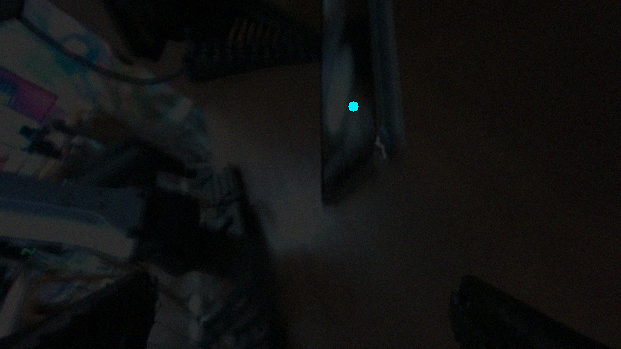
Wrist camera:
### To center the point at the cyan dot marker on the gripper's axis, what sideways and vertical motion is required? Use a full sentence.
Pointing the fingers straight at the point at the cyan dot marker calls for a shift of 17 millimetres to the right and 45 millimetres up.

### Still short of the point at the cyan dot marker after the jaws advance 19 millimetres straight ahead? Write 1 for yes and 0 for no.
1

